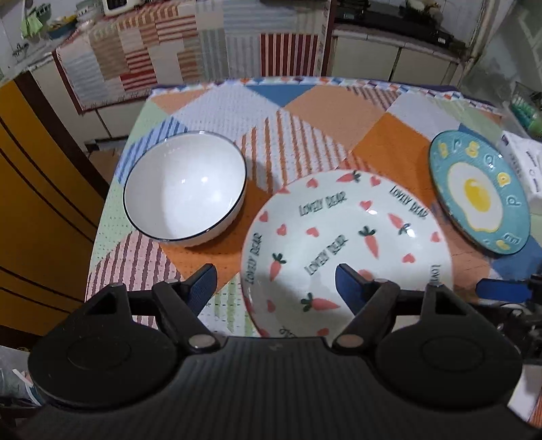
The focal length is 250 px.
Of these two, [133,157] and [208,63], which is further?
[208,63]

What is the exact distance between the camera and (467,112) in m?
0.368

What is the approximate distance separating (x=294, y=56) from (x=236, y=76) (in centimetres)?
28.7

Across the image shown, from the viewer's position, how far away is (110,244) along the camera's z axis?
0.797 feet

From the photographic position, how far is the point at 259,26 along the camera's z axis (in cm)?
86.0

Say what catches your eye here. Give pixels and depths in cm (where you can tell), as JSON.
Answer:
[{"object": "teal fried-egg plate", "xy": [478, 193], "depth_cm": 27.0}, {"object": "patchwork tablecloth", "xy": [322, 112], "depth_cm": 34.9}, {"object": "white bowl", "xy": [185, 186], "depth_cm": 26.0}, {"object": "white bunny-and-carrot plate", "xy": [346, 244], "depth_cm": 24.0}, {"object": "white tissue pack", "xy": [525, 162]}, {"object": "cloth-covered counter", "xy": [203, 44], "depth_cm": 90.7}]

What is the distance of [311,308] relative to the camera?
0.210m

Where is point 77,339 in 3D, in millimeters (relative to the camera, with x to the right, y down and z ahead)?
(-56, 37, 48)

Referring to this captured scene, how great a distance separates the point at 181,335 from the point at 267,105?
350 mm

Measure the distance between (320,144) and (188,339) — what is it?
0.963ft

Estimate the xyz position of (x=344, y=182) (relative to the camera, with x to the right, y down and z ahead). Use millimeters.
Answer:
(72, -27, 253)

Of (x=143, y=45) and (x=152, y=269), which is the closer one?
(x=152, y=269)

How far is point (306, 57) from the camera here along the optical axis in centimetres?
100.1

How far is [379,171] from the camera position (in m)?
0.294

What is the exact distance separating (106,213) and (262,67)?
1.036 meters

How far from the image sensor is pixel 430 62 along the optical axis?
0.953 meters

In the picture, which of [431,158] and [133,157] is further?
[133,157]

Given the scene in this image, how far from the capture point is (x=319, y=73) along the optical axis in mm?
1083
